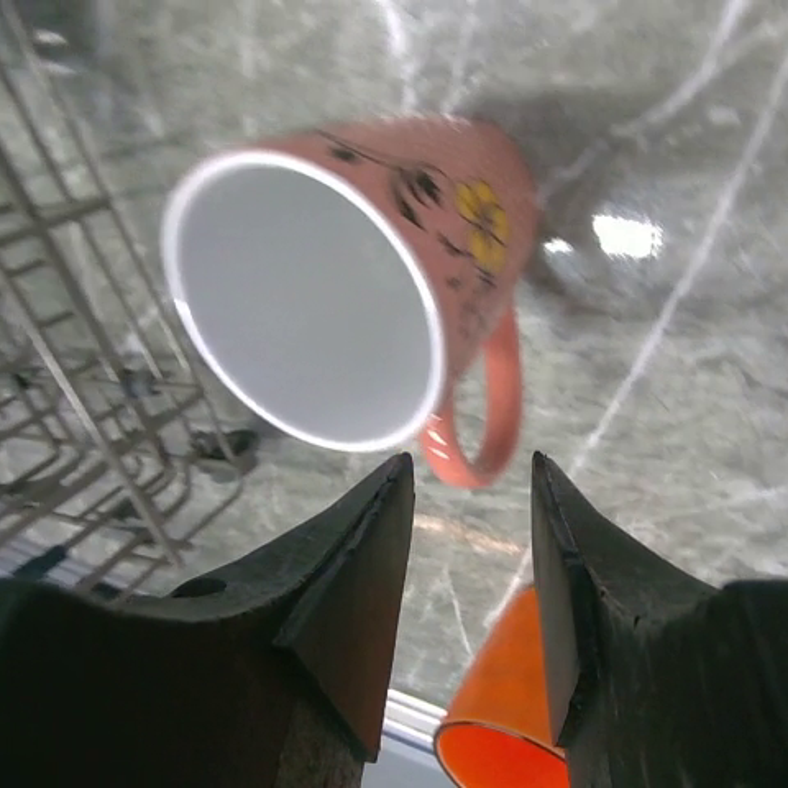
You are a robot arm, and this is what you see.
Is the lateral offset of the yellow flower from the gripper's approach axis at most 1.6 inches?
yes
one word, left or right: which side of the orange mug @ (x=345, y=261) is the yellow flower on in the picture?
right
